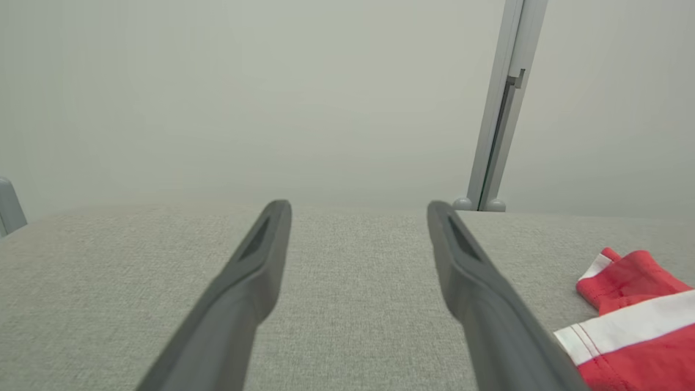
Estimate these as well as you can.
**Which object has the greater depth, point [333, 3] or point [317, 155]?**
point [317, 155]

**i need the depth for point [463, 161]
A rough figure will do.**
696mm

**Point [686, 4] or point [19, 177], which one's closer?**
point [686, 4]

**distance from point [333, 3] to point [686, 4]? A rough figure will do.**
601mm

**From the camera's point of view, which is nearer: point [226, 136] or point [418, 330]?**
point [418, 330]

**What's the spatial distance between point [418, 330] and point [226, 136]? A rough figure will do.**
560mm

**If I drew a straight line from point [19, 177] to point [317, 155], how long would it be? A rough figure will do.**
624mm

